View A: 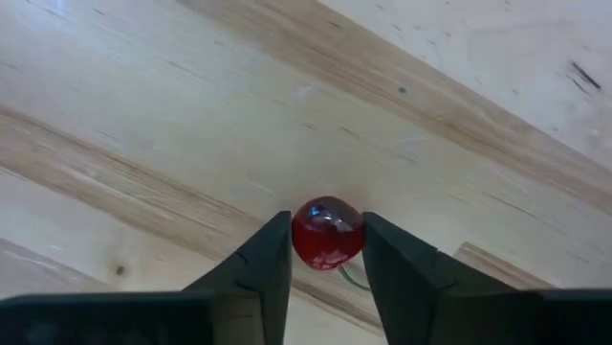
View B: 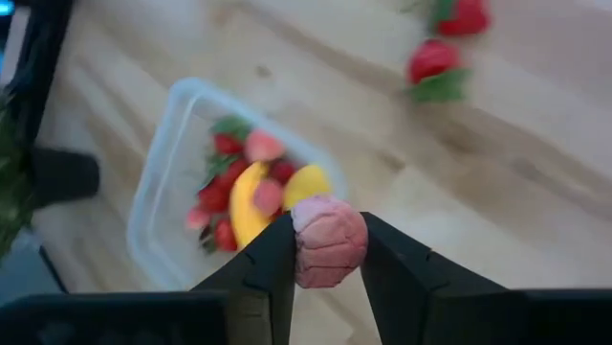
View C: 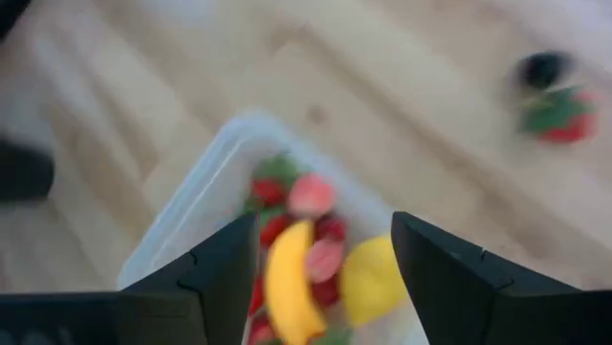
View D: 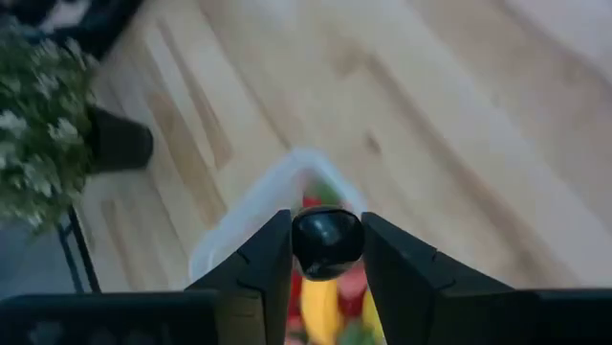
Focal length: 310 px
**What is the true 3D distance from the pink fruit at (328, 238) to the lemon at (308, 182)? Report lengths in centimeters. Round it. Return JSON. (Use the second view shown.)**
{"value_cm": 14}

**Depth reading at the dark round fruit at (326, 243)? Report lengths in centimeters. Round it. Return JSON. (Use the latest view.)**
{"value_cm": 9}

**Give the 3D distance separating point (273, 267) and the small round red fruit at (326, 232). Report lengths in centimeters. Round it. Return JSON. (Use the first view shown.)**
{"value_cm": 4}

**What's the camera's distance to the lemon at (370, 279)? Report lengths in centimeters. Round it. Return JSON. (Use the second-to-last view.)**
{"value_cm": 21}

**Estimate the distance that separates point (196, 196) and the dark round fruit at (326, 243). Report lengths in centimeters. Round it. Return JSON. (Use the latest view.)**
{"value_cm": 32}

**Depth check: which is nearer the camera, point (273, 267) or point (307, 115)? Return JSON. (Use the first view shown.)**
{"value": "point (273, 267)"}

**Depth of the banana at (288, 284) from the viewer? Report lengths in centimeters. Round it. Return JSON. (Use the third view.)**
{"value_cm": 22}

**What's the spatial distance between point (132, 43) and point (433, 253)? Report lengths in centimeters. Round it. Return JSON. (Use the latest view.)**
{"value_cm": 52}

